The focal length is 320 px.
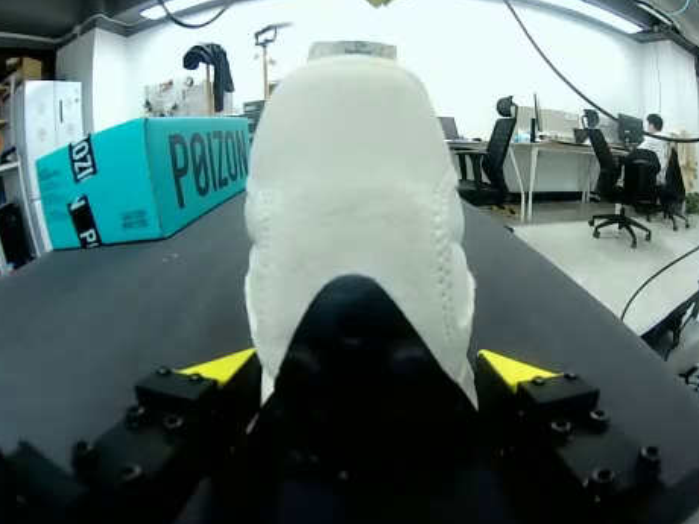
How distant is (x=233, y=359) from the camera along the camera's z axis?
0.09m

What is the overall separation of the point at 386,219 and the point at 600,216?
3.12m

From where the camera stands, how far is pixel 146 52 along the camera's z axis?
255.1 cm

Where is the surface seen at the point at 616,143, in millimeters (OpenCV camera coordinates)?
(3190, -1381, 2646)

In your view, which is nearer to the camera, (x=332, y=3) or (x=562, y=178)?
(x=332, y=3)

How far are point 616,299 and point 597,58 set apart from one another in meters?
3.09

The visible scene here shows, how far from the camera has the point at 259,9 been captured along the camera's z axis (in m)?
2.42

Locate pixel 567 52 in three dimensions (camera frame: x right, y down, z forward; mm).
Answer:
(2393, -2291, 2343)

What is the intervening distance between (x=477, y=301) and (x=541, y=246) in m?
2.34

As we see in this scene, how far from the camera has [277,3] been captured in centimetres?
239.4

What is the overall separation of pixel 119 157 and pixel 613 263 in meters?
2.58

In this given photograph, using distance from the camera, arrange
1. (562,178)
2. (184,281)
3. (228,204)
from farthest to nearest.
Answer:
(562,178), (228,204), (184,281)

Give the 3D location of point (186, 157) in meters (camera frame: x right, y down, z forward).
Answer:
(-0.241, -0.150, 0.409)

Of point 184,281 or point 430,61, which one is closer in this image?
point 184,281

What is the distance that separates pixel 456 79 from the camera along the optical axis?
8.818 ft

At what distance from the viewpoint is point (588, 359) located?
0.12 metres

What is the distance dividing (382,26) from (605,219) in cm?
281.2

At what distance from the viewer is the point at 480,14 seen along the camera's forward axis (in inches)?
92.05

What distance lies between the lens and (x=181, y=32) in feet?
8.16

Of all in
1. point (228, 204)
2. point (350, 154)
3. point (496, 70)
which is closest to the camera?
point (350, 154)

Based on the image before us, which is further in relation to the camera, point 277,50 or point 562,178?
point 562,178

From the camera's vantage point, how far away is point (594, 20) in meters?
2.07

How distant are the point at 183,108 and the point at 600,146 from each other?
399.0cm
